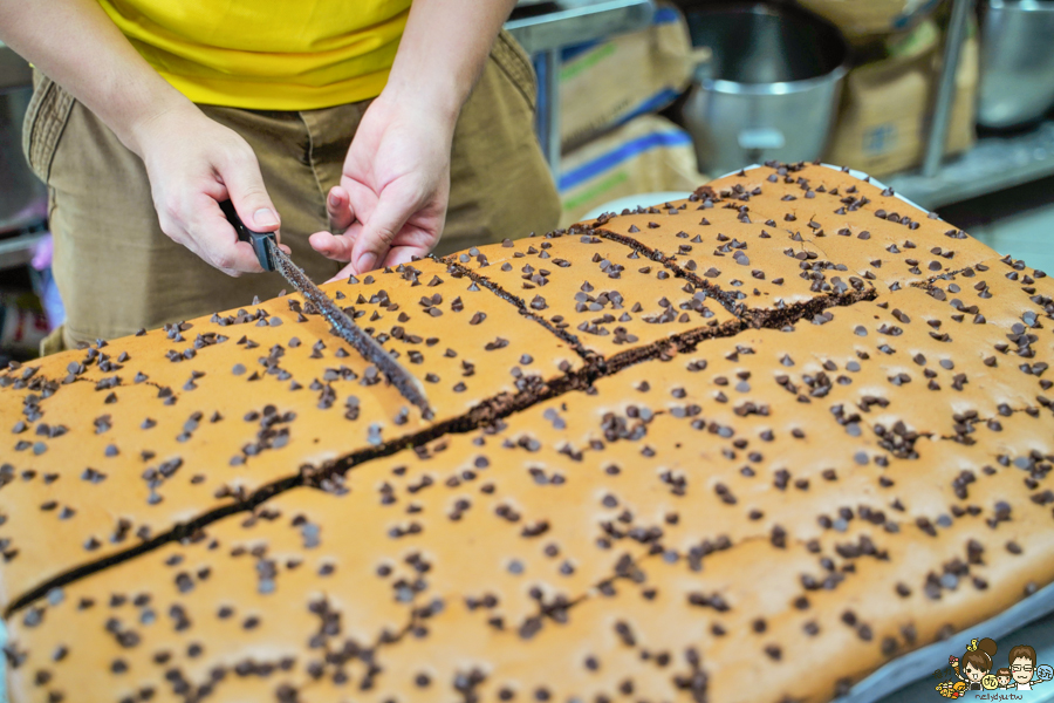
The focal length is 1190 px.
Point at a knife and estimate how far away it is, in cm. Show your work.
Location: (329, 311)
Opposite edges: (221, 205), (430, 409)
Apparent size = √((430 − 221)² + (409 − 205)²) = 292 px
Physical size ≈ 23.2 cm
Distance = focal length × physical size ÷ apparent size = 1190 × 23.2 ÷ 292 = 94.5 cm
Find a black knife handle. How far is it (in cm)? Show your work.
Location: (251, 236)
Opposite edges: (223, 202), (273, 270)
Apparent size = √((273 − 223)² + (270 − 202)²) = 84 px
Physical size ≈ 7.1 cm
Distance = focal length × physical size ÷ apparent size = 1190 × 7.1 ÷ 84 = 100.6 cm
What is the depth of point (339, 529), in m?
0.807
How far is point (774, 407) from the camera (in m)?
0.887
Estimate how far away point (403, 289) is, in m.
1.003
